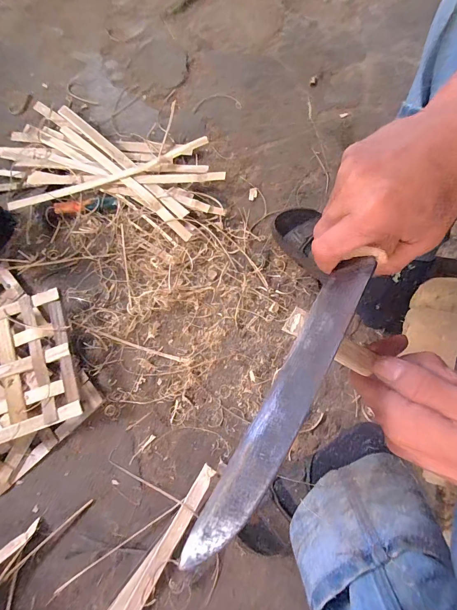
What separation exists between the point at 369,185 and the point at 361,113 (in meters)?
0.687

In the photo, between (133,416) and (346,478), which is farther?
(133,416)

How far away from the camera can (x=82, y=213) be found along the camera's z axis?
636 mm

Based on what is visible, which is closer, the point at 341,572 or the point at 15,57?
the point at 341,572

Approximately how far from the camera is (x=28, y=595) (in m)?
0.456

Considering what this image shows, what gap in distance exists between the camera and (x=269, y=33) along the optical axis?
79.0 cm

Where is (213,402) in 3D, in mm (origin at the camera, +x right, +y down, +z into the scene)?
(-26, 171, 545)

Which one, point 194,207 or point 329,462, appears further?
point 194,207

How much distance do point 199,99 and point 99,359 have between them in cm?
61.4

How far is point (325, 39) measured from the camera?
30.38 inches

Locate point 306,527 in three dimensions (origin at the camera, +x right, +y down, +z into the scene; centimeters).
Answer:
(9.1, 26.0, 36.2)

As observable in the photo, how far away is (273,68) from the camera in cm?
74.8

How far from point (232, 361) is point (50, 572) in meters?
0.419

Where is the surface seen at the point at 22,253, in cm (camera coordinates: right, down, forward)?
(-41.4, -10.3, 62.4)

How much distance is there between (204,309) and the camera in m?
0.582

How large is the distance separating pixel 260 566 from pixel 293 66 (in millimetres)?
1023

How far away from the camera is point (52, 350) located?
1.733 ft

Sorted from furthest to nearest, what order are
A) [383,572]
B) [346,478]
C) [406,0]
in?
[406,0] > [346,478] > [383,572]

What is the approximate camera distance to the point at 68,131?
0.679 metres

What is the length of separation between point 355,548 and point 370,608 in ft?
0.158

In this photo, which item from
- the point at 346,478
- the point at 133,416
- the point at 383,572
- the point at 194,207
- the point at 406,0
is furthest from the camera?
the point at 406,0

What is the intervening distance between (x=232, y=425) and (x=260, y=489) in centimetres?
39.8

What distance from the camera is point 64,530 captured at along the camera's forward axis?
493 mm
